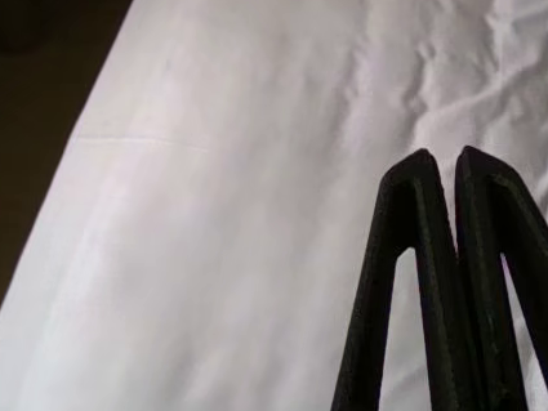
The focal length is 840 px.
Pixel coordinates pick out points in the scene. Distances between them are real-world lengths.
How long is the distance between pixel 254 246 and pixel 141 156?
0.131 m

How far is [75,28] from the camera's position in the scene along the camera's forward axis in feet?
5.264

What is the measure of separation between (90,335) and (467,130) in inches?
14.54

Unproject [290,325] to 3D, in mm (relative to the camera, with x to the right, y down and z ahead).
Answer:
(15, 93, 645)

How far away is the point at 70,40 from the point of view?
1.589 m

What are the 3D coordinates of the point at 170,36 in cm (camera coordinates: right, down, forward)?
(-9.5, -15.9, 80.2)

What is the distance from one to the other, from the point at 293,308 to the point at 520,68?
335 millimetres

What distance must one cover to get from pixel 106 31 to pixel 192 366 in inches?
43.35

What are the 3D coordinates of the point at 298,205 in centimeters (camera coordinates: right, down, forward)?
(2.3, 0.0, 70.4)

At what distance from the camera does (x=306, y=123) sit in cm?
75.0

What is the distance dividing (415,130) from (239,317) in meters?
0.240

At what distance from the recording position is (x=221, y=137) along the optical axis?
0.740m

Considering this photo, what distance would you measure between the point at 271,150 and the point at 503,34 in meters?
0.271

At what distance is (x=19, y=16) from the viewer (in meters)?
1.458

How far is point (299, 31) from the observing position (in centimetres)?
80.6

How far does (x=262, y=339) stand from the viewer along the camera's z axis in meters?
0.638

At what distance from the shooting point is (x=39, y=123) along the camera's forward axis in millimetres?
1488

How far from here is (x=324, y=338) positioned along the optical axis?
640mm
